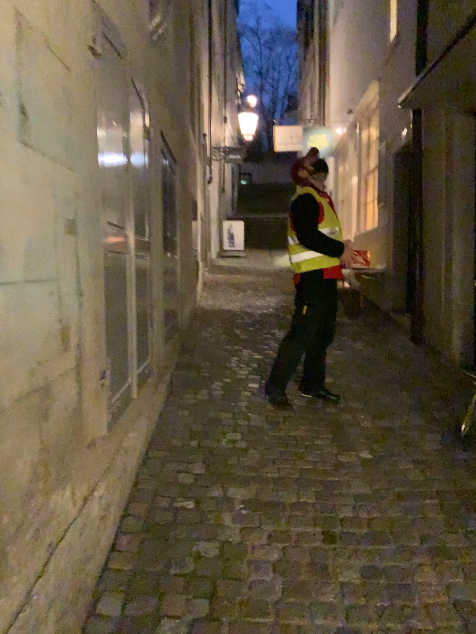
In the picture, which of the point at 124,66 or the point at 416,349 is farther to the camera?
the point at 416,349

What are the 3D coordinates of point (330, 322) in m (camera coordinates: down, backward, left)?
(0.08, -3.62, -0.64)

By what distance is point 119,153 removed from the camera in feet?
7.31

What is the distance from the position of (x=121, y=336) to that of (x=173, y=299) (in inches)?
79.3

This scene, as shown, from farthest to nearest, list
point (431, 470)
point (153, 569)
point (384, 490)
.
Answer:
point (431, 470), point (384, 490), point (153, 569)

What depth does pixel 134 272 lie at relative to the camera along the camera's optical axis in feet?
8.14

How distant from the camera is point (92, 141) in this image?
5.92ft

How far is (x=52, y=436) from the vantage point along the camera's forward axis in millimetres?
1407

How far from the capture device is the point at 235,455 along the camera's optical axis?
2.80 m

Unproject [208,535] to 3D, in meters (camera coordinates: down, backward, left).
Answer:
(0.90, -2.10, 0.11)

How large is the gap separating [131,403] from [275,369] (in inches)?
54.5

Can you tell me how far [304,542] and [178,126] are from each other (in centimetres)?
334

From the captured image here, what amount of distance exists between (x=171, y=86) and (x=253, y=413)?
8.25 feet

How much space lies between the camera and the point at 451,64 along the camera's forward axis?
407 cm

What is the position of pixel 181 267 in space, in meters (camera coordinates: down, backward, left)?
(-0.37, -4.50, 0.48)

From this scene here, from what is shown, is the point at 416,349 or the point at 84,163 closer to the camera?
the point at 84,163

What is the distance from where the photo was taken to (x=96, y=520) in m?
1.78

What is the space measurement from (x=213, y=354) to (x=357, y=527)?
8.72ft

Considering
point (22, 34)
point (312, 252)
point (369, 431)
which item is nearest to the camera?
point (22, 34)

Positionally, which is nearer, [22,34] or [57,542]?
[22,34]

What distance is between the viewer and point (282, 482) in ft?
8.32

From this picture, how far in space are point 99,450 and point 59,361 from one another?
547 millimetres

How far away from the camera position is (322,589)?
182 centimetres
